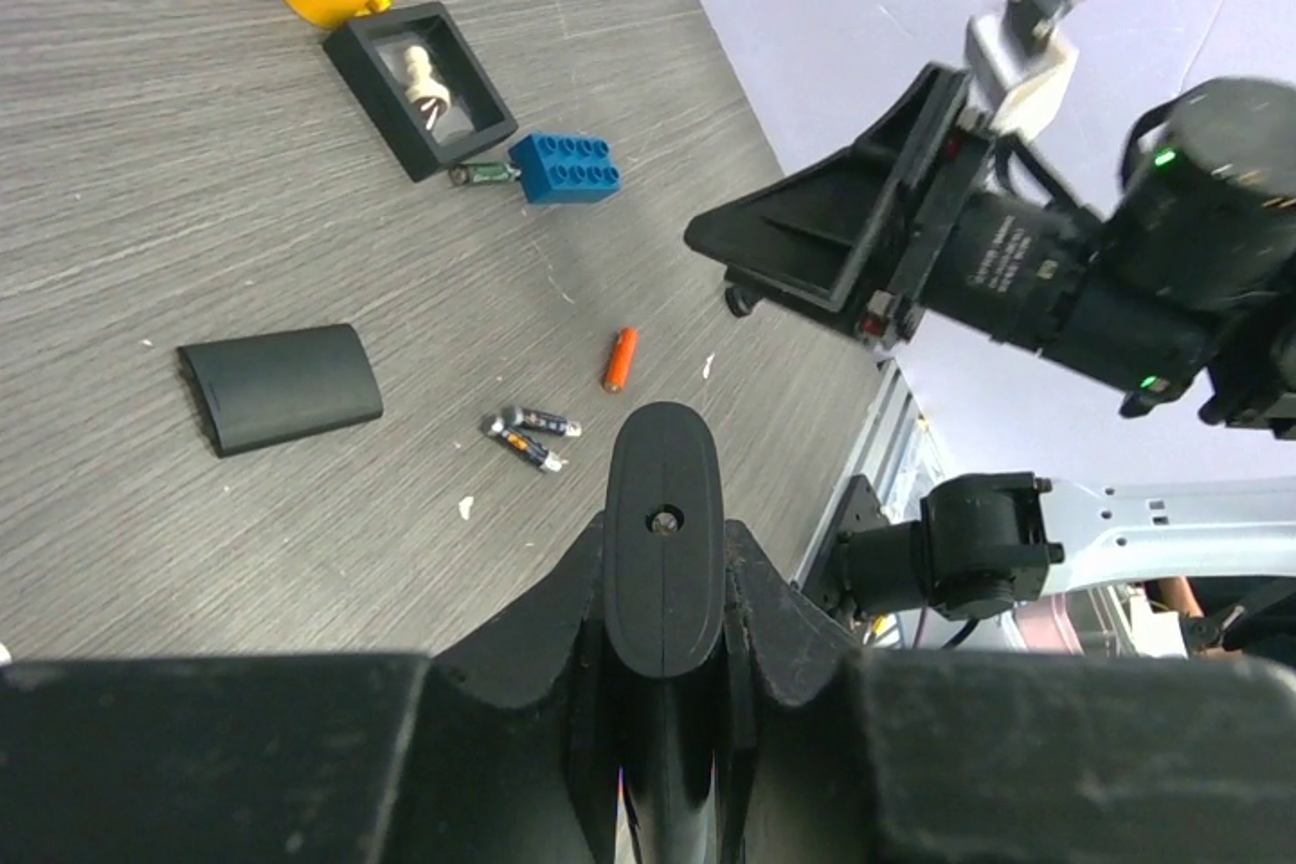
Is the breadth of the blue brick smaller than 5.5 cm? Yes
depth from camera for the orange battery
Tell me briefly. 43.8 cm, roughly.
